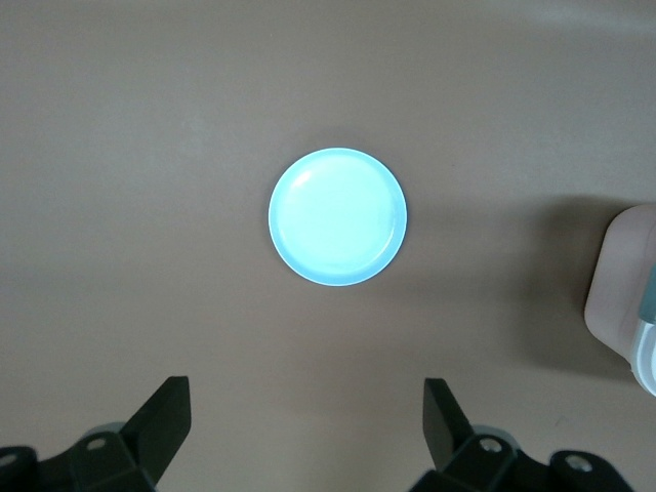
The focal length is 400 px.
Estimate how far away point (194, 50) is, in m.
0.518
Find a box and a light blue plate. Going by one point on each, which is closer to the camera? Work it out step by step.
Box: pixel (625, 297), depth ~ 47.0 cm
Light blue plate: pixel (339, 216), depth ~ 54.4 cm
Compare the depths: 47.0 < 54.4
Closer to the camera: box
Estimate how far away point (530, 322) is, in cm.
57.3
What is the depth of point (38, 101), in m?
0.531
